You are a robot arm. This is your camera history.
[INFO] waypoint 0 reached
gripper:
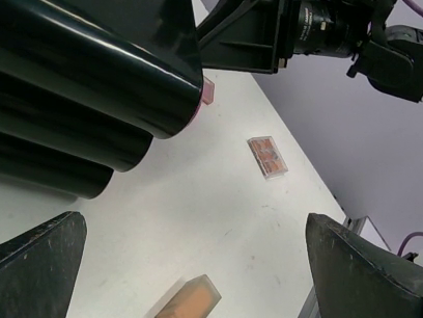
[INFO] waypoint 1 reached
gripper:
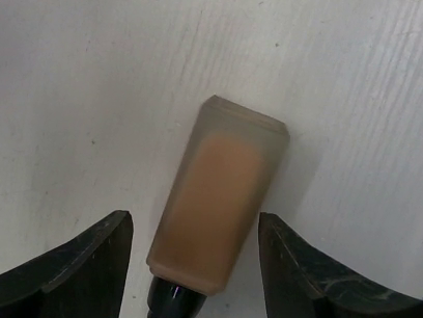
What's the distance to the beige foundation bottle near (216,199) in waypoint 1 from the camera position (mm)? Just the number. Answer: 142
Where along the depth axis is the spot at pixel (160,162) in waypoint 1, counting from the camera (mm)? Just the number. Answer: 175
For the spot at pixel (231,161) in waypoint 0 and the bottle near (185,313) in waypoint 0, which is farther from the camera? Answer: spot at pixel (231,161) in waypoint 0
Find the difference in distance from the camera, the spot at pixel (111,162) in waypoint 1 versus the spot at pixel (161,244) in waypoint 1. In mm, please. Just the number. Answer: 31
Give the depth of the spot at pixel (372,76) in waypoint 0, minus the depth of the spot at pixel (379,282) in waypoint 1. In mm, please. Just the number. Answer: 240
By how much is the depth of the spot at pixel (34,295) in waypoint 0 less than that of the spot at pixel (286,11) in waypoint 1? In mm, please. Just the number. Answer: 48
